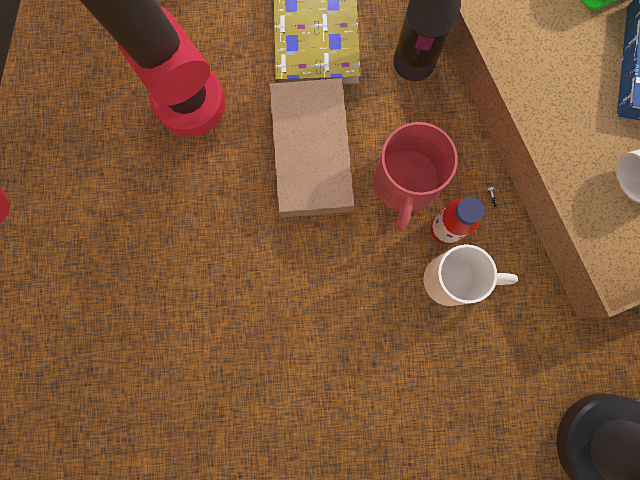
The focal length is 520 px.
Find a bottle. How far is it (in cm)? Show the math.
Pixel: (457, 220)
Endpoints: (446, 207), (468, 232)
Size in pixels = sqrt((468 - 446)^2 + (232 - 207)^2) = 33 px
Actual size: about 3.9 cm
Depth = focal length * actual size / size in pixels = 520 * 3.9 / 33 = 61.5 cm
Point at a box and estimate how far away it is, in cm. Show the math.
Pixel: (311, 148)
Endpoints: (306, 81), (316, 214)
Size in pixels = sqrt((316 - 306)^2 + (214 - 81)^2) = 133 px
Actual size: about 18.2 cm
Depth = focal length * actual size / size in pixels = 520 * 18.2 / 133 = 71.2 cm
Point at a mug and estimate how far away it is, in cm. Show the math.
Pixel: (414, 168)
Endpoints: (380, 199), (444, 133)
Size in pixels = sqrt((444 - 380)^2 + (199 - 133)^2) = 92 px
Actual size: about 11.8 cm
Depth = focal length * actual size / size in pixels = 520 * 11.8 / 92 = 66.7 cm
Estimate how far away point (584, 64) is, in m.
0.741
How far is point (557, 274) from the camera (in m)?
0.695
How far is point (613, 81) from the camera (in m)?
0.737
